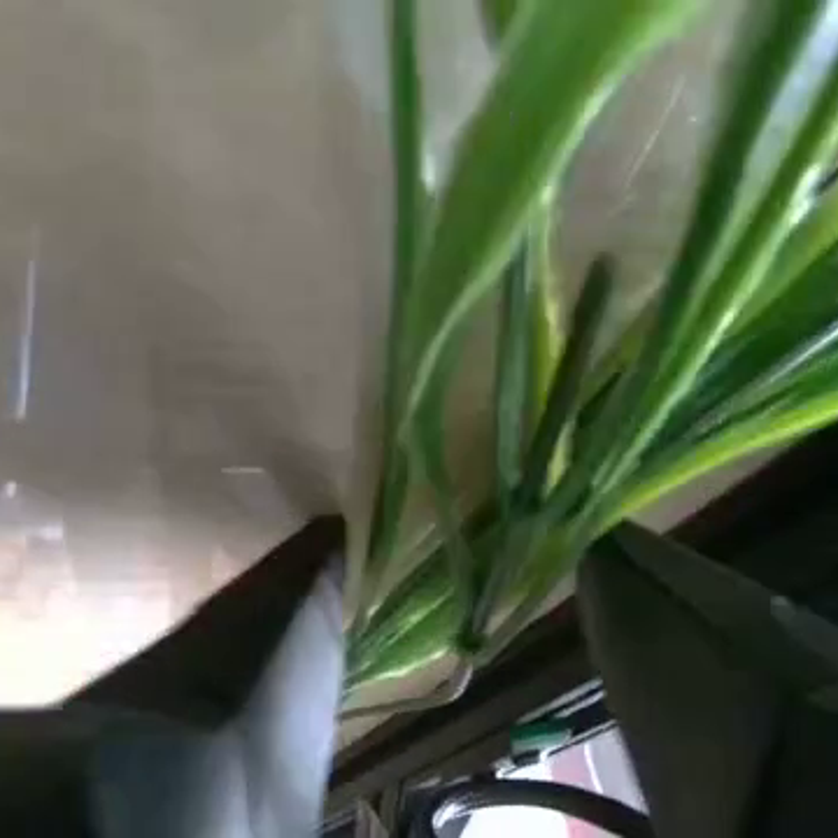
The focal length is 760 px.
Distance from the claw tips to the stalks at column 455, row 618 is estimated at 1 centimetre.
